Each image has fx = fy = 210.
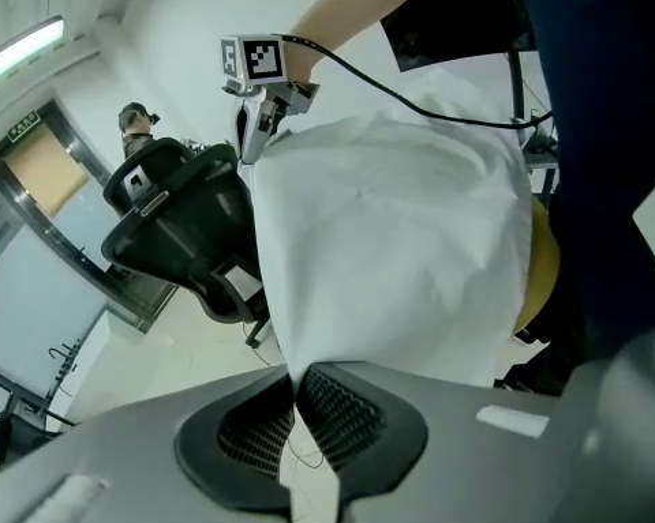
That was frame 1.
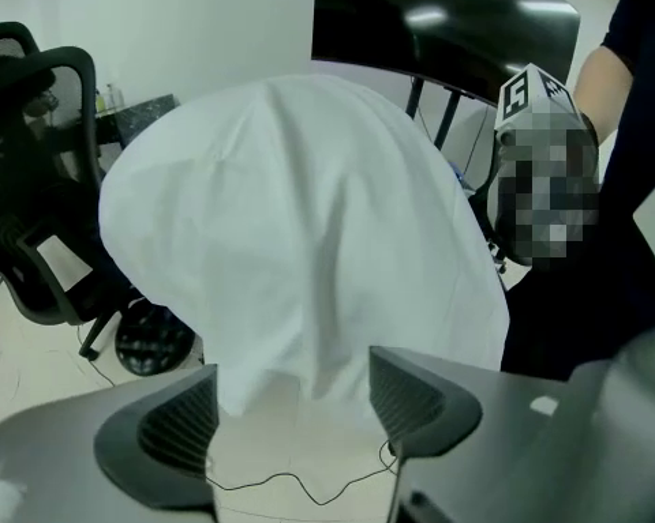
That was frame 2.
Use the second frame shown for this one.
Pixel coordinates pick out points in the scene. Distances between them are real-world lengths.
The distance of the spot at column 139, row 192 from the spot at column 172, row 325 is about 675 millimeters.
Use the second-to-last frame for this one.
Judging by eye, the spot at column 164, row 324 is 1776 millimeters from the camera.
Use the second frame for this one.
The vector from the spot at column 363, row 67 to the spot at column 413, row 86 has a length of 333 millimeters.
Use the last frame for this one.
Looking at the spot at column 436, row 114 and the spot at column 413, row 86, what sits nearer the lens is the spot at column 413, row 86.
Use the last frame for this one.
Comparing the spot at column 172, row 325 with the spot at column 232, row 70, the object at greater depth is the spot at column 232, row 70.
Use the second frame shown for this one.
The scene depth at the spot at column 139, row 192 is 142 millimeters.
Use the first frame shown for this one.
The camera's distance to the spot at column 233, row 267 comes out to 689 millimeters.
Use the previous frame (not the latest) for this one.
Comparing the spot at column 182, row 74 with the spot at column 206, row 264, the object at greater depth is the spot at column 182, row 74.
